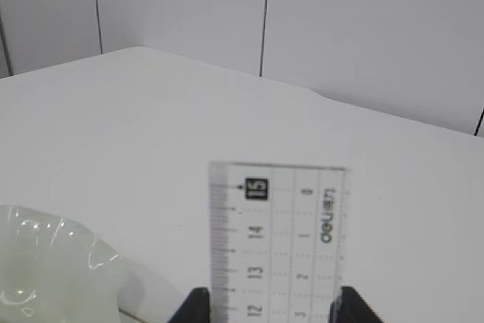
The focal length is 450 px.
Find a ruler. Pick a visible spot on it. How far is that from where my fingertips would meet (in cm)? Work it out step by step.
Where the fingertips would meet: pixel (269, 300), depth ≈ 12.1 cm
Ruler: pixel (277, 215), depth ≈ 10.4 cm
Forward = object depth - fingertip depth = 10.4 - 12.1 = -1.7 cm
Right of the fingertips ≈ 0.2 cm
Down from the fingertips ≈ -2.3 cm
Distance = sqrt(forward^2 + right^2 + down^2) = sqrt((-1.7)^2 + 0.2^2 + (-2.3)^2) = 2.9 cm
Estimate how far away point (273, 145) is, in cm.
62.9
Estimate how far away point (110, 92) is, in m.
0.741
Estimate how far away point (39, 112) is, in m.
0.647
